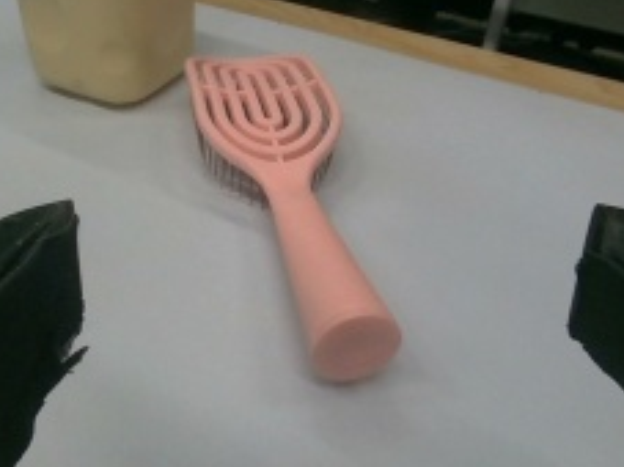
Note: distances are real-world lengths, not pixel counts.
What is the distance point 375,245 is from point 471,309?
0.164ft

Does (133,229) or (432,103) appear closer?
(133,229)

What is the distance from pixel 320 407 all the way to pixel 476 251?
0.111m

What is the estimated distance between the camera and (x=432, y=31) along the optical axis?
1.749m

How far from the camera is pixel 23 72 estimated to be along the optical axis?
371 millimetres

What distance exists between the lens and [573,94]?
0.447 metres

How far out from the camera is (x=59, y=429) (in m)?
0.190

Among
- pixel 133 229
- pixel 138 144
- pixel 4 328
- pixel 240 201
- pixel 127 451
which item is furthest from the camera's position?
pixel 138 144

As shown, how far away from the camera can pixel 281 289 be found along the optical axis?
0.246m

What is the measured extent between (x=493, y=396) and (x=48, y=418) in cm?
15.1

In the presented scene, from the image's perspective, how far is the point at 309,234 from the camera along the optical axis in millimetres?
232

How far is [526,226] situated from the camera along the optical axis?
0.291m

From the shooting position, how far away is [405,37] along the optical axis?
20.17 inches

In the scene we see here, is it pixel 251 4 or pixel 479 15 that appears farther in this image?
pixel 479 15

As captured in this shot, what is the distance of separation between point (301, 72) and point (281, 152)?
70 mm

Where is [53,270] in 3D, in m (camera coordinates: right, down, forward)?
(-0.035, 0.005, 0.079)

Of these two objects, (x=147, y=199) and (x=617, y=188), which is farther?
(x=617, y=188)

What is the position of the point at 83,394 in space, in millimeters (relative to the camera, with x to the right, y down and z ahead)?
(-78, 55, 200)

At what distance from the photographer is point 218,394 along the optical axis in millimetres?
206

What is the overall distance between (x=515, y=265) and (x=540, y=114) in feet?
0.499

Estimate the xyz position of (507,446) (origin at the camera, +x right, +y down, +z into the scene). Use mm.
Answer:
(63, 69, 202)

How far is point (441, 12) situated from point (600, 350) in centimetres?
176.8

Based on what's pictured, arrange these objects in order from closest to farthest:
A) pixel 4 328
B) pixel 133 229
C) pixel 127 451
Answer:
1. pixel 4 328
2. pixel 127 451
3. pixel 133 229
